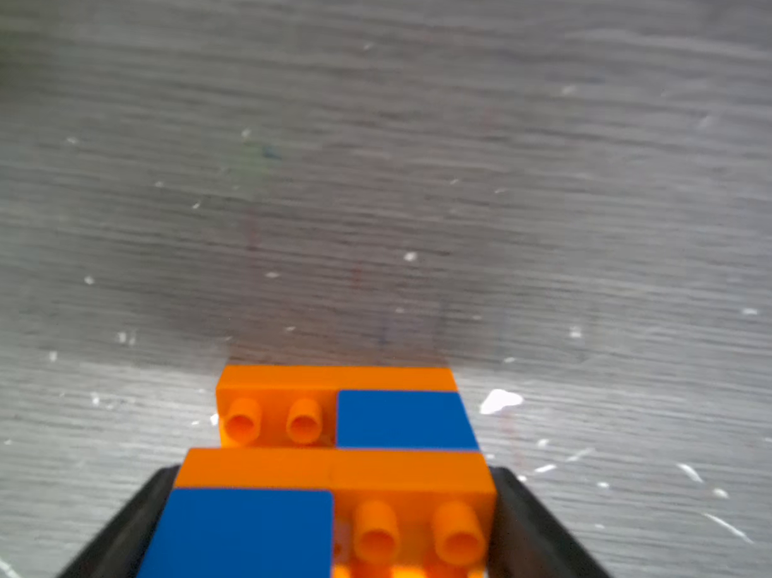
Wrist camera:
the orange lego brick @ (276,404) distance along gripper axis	0.7 inches
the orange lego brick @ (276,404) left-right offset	Left by 0.7 inches
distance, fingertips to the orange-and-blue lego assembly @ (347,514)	0.5 inches
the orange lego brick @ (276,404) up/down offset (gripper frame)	Up by 0.2 inches
